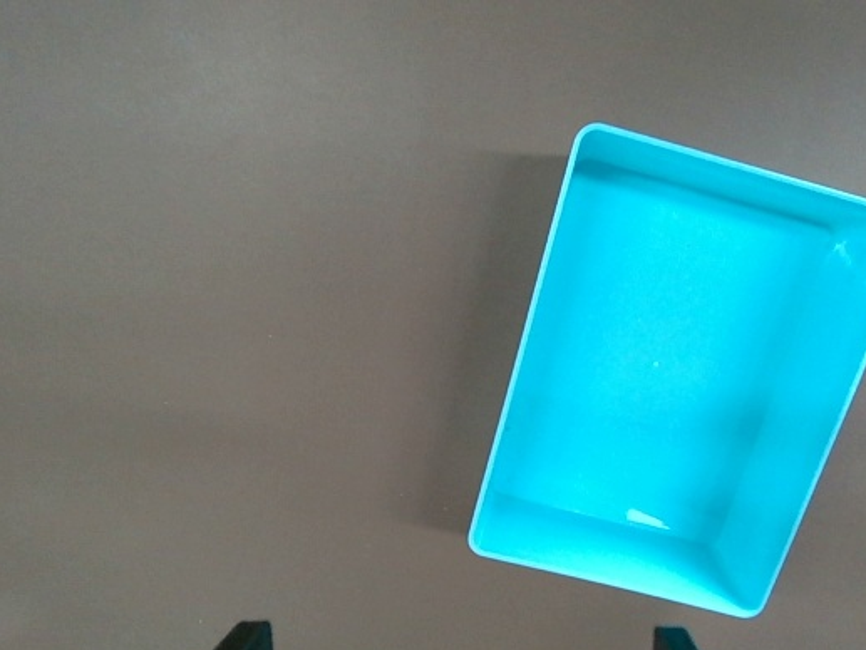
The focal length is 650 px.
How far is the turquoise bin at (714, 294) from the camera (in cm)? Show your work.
True size ~ 25.2 cm
Opposite edges: (524, 334), (839, 424)
Size in the image = sqrt((839 - 524)**2 + (424 - 334)**2) = 328 px
Depth = focal length * true size / size in the image = 650 * 25.2 / 328 = 49.9 cm
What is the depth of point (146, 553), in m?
0.613
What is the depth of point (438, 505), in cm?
59.5
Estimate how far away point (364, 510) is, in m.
0.598
